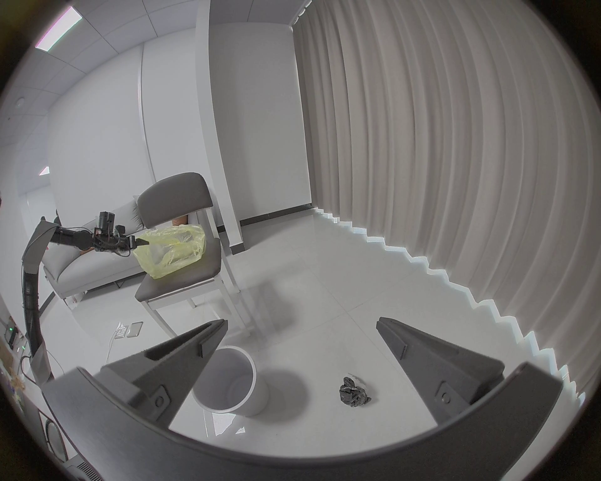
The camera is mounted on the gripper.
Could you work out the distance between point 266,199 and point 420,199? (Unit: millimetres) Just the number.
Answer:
1802
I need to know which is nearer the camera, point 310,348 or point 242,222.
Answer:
point 310,348
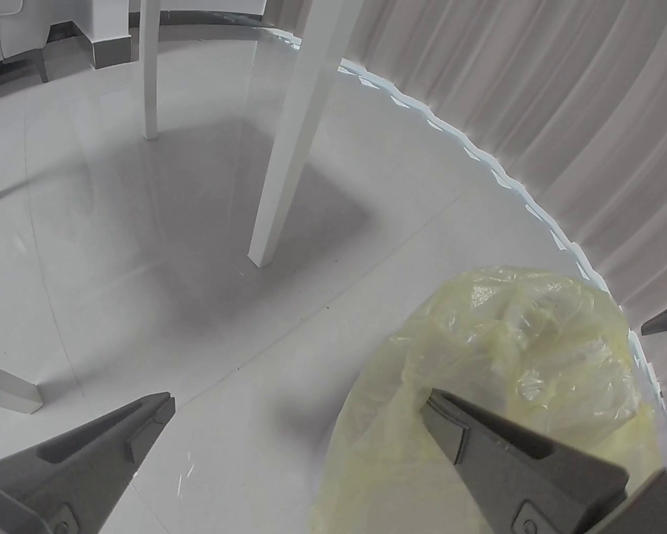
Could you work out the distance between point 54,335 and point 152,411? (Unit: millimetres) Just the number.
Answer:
283
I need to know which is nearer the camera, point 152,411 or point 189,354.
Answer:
point 152,411
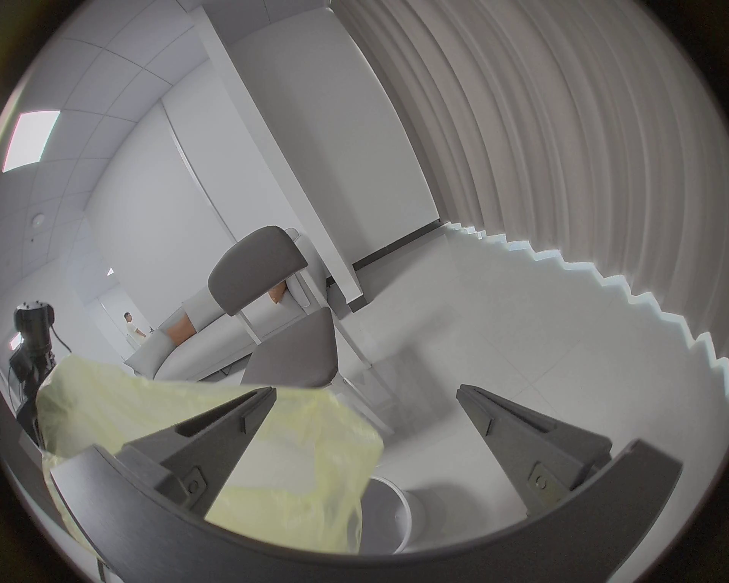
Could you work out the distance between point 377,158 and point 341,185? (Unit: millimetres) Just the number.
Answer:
449
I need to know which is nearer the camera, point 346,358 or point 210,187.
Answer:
point 346,358
